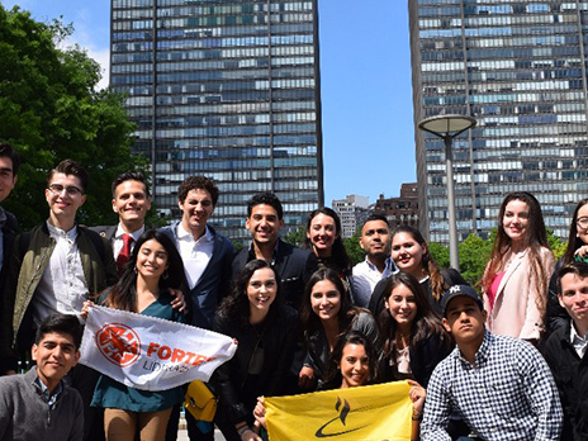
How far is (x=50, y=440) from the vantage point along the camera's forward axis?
14.4 feet

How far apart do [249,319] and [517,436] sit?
1767 mm

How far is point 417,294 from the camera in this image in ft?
16.9

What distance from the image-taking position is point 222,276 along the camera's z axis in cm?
560

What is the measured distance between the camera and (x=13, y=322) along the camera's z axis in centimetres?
511

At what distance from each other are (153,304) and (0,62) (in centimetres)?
2034

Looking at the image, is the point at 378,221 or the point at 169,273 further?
the point at 378,221

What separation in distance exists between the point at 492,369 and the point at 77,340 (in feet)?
7.71

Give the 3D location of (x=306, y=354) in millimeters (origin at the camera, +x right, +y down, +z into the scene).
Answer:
(79, 854, 5327)

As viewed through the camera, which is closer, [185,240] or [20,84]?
[185,240]

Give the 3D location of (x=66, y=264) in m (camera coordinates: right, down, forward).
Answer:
(-1.43, 0.27, 5.30)

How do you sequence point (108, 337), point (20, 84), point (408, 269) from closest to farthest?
point (108, 337)
point (408, 269)
point (20, 84)

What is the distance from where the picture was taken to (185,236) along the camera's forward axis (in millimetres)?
5600

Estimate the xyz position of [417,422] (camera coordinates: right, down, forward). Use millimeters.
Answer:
(729, 1190, 4895)

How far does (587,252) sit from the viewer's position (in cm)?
520

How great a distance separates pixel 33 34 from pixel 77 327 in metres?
24.7

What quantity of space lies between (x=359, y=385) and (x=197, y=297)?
120 cm

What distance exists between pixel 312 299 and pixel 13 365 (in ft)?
6.19

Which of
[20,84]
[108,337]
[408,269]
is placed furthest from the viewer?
[20,84]

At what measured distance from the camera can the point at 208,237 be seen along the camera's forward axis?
563 cm

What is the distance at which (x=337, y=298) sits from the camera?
5.21 metres

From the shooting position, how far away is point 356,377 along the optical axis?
16.7 ft

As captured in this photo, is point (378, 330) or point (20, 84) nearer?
point (378, 330)
